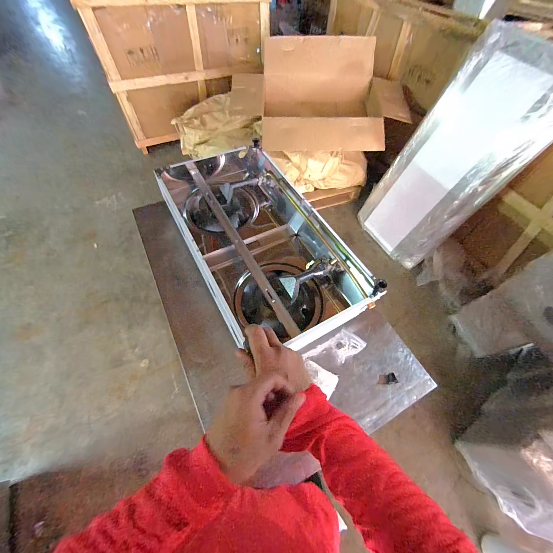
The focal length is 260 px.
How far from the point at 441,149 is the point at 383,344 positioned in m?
1.31

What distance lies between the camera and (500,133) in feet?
4.13

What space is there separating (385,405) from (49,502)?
1.54 metres

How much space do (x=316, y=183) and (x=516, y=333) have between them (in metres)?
1.43

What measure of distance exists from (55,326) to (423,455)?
78.00 inches

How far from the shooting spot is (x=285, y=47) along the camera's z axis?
1672 mm

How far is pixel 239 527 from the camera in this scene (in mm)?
365

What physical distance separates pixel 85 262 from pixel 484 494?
2500 millimetres

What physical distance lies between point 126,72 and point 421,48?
201.1cm

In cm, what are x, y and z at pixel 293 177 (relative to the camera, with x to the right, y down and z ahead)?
(10.9, -64.0, 164.7)

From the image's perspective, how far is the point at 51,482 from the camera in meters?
1.15

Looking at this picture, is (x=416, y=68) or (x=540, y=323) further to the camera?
(x=416, y=68)

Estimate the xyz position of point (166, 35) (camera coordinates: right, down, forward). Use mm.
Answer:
(-769, -1681, 1783)

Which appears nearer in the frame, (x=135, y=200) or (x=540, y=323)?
(x=540, y=323)

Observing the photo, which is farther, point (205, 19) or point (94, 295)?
point (205, 19)

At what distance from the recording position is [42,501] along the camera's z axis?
3.707ft

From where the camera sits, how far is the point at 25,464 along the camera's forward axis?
1.16m

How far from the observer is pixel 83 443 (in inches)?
49.39

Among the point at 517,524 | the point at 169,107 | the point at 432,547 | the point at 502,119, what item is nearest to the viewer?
the point at 432,547

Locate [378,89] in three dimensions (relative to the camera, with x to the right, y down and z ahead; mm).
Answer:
(671, -1222, 1674)

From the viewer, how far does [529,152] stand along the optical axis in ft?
4.06

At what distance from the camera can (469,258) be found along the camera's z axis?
1.71 metres

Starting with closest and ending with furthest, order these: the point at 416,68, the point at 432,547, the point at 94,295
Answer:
the point at 432,547 → the point at 94,295 → the point at 416,68
